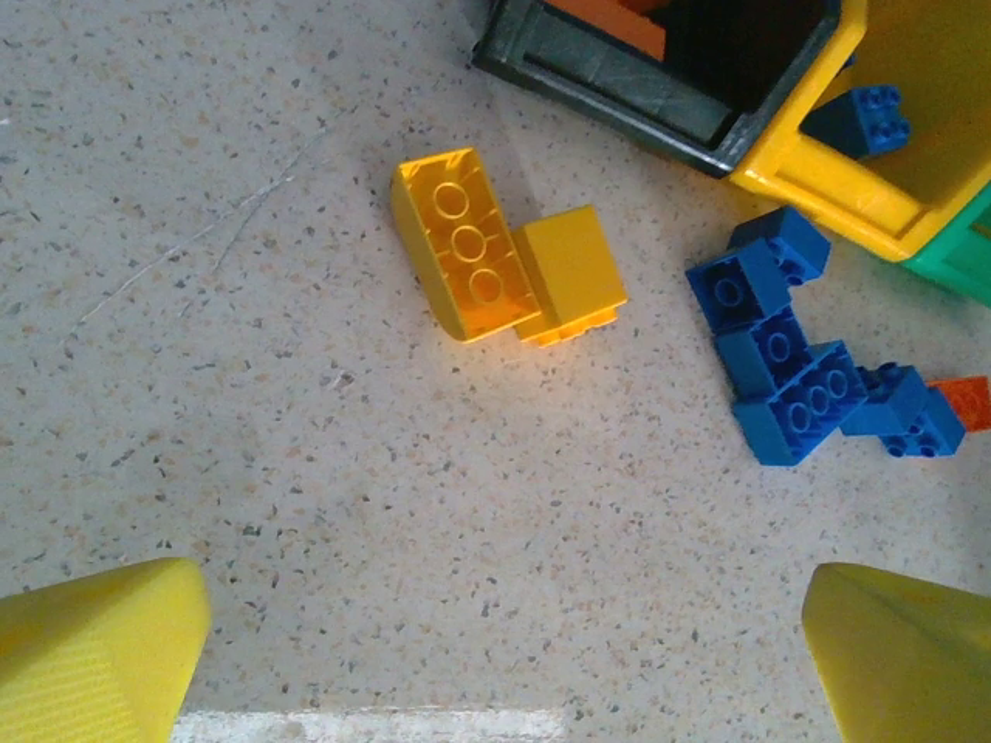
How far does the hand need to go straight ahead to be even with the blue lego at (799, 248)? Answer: About 20 cm, forward only.
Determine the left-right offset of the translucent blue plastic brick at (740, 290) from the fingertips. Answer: About 10 cm to the right, I think.
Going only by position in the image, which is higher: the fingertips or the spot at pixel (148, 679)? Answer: The fingertips are higher in the image.
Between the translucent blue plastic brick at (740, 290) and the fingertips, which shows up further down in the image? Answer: The fingertips are further down in the image.
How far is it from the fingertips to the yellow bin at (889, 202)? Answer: About 29 cm from the yellow bin at (889, 202).
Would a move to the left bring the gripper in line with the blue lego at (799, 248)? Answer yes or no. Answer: no
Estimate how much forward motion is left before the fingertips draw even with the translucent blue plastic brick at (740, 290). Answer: 18 cm forward.
